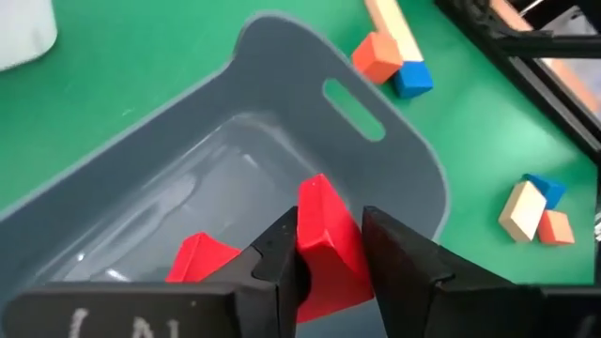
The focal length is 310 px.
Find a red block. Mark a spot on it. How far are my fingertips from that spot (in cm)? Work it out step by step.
Where the fingertips would meet: pixel (330, 224), depth ≈ 11.0 cm
Red block: pixel (329, 234), depth ≈ 8.0 cm
Ahead = object depth - fingertip depth = 8.0 - 11.0 = -3.0 cm
Right of the fingertips ≈ -0.3 cm
Down from the fingertips ≈ -0.3 cm
Total distance = √(ahead² + right² + down²) = √((-3.0)² + (-0.3)² + (-0.3)²) = 3.0 cm
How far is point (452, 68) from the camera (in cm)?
34.7
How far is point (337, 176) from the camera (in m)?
0.21
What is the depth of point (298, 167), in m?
0.21
